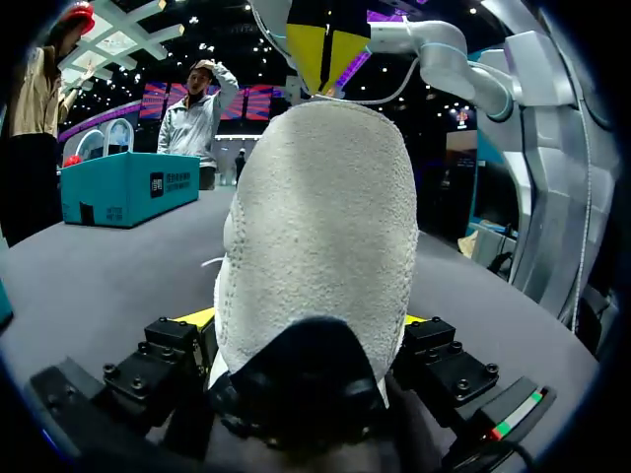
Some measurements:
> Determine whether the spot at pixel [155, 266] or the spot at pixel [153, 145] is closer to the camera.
That would be the spot at pixel [155, 266].
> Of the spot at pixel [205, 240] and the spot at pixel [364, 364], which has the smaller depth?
Pretty sure it's the spot at pixel [364, 364].
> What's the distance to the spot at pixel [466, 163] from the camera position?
117.2 in from the camera.
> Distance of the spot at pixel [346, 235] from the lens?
I'd estimate 2.2 in.
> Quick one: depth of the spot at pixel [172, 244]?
Depth: 9.9 in.
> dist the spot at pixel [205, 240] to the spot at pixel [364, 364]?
Somewhere around 11.3 in.
